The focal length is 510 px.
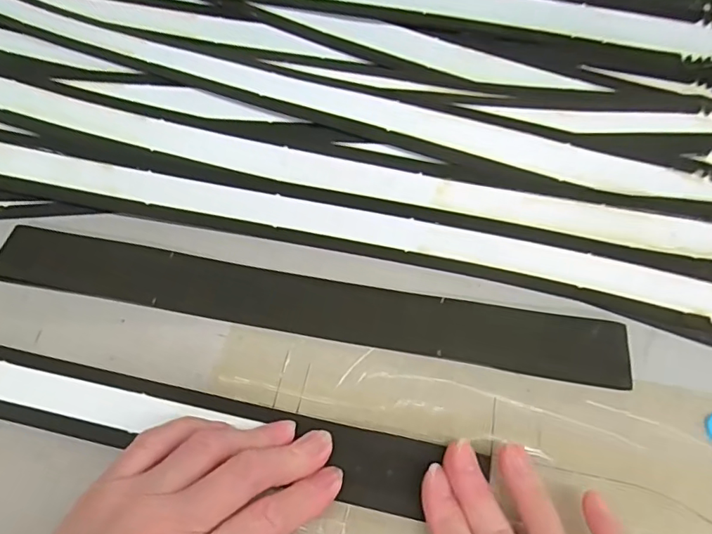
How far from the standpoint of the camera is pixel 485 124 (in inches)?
11.97

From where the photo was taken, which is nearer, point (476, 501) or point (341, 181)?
point (476, 501)

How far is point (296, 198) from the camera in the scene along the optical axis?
305 mm

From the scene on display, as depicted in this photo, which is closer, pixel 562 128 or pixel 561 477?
pixel 561 477

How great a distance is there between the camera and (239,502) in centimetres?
21.3

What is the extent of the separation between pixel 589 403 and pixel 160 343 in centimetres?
23.3

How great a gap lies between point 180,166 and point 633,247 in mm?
265

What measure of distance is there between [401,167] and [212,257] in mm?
123

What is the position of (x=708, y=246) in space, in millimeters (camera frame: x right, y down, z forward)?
(188, -11, 283)

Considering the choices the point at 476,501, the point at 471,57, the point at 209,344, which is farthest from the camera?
the point at 471,57

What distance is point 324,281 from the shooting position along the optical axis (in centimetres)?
30.2

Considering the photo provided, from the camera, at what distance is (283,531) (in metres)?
0.214

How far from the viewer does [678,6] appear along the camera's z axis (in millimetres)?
333

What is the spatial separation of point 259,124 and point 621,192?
21.3cm

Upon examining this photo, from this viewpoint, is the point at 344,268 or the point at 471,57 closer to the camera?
the point at 344,268

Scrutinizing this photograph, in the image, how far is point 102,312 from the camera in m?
0.286

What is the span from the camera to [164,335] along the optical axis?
283 millimetres

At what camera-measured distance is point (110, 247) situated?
0.304 metres

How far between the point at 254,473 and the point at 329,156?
177mm

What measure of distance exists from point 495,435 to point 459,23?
0.273 metres

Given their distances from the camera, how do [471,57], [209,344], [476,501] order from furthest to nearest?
[471,57] → [209,344] → [476,501]

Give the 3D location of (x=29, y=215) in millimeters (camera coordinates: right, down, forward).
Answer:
(-205, -32, 313)

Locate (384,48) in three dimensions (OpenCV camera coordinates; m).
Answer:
(0.020, -0.157, 0.371)
